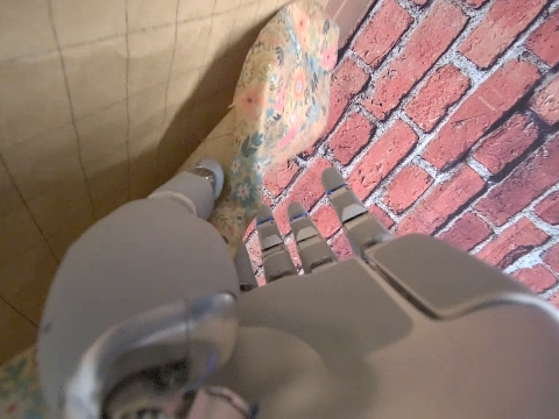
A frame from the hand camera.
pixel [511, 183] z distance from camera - 50.7 cm
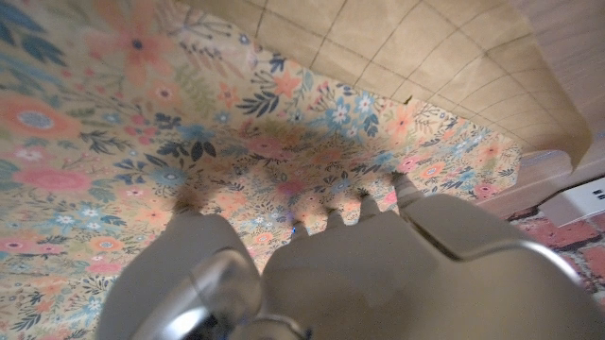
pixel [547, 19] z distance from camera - 9.0 cm
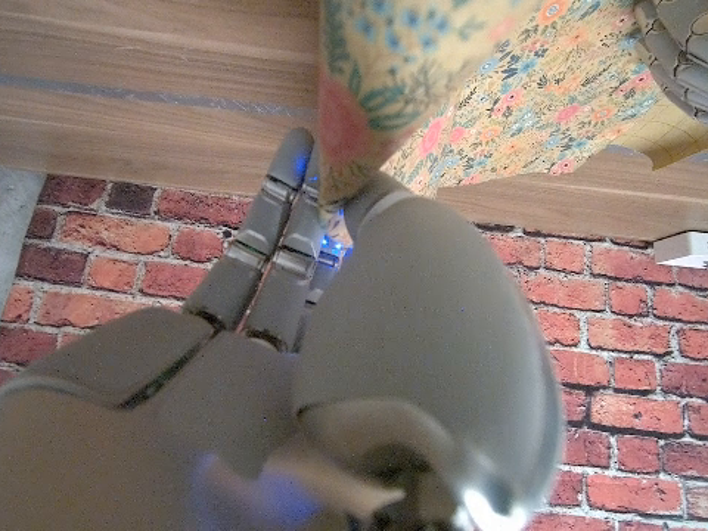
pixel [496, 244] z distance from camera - 67.2 cm
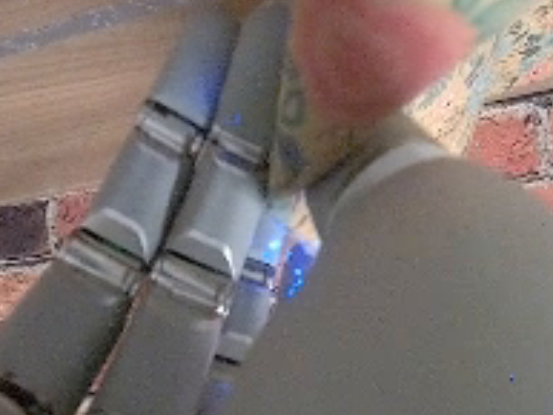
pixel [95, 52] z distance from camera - 43.5 cm
